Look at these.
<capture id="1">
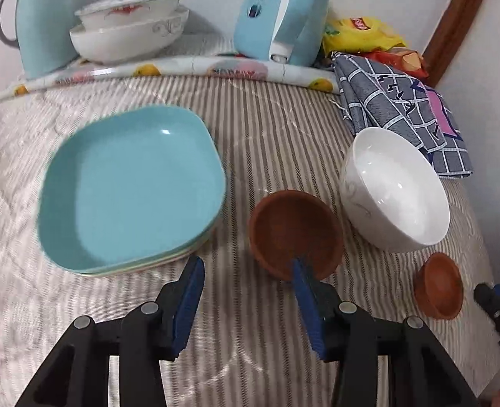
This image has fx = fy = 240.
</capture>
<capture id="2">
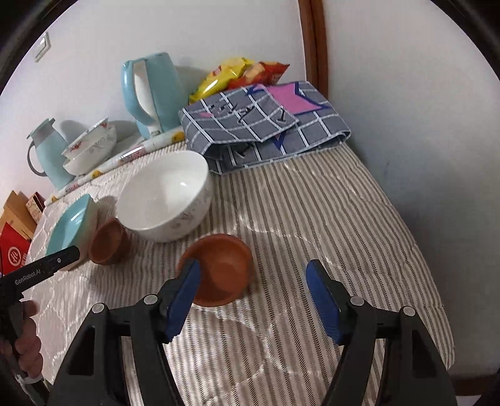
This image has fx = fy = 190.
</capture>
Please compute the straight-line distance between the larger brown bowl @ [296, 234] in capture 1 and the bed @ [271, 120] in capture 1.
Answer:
about 14.5 centimeters
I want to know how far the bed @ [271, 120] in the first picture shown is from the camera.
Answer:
about 26.1 centimeters
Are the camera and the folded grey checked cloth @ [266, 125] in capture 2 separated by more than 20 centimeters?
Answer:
yes
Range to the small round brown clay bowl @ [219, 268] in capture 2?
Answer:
about 17.9 centimeters
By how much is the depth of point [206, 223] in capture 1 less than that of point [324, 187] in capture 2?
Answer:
10.9 centimeters
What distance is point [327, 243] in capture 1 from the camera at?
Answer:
about 17.2 centimeters
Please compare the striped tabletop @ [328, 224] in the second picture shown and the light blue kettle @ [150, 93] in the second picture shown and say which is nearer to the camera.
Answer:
the striped tabletop
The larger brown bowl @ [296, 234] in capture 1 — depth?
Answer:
about 18.2 centimeters
